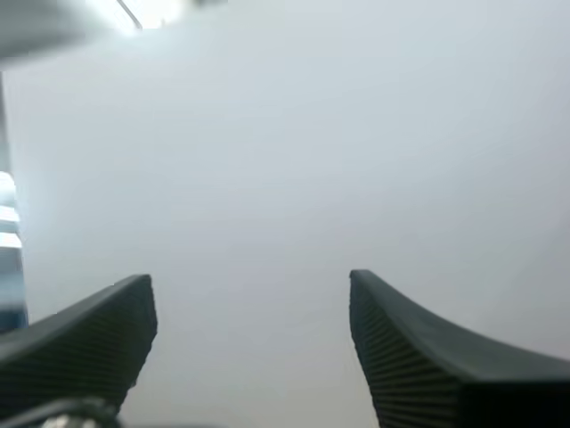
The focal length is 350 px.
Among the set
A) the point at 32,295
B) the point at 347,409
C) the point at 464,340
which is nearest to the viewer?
the point at 464,340

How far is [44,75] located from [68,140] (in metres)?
0.138

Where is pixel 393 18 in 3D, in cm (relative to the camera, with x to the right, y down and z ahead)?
(15.2, -29.0, 51.1)

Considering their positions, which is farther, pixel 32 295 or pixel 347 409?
pixel 32 295

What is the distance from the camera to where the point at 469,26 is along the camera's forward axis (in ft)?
1.620

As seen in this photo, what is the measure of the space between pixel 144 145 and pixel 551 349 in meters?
0.638

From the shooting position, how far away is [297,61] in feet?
1.726

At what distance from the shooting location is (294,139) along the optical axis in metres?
0.513

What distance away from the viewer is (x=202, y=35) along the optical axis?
22.04 inches

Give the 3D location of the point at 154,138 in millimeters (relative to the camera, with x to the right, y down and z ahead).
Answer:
(-219, -119, 553)

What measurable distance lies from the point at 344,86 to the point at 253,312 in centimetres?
35.3

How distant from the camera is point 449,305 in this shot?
453 mm

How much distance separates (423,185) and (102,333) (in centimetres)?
45.5

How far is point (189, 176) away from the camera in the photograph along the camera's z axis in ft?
1.756

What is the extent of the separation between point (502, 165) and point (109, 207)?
58.6 cm

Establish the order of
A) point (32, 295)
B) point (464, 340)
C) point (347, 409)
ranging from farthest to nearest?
point (32, 295) > point (347, 409) > point (464, 340)

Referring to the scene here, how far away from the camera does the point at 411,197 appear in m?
0.477

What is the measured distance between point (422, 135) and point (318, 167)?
0.499 ft

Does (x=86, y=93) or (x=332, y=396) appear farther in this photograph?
(x=86, y=93)

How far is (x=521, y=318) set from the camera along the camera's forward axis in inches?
17.24

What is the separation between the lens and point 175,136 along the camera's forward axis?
0.547 metres

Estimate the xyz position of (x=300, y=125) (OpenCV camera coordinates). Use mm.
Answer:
(14, -130, 514)

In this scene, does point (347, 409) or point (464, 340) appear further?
point (347, 409)
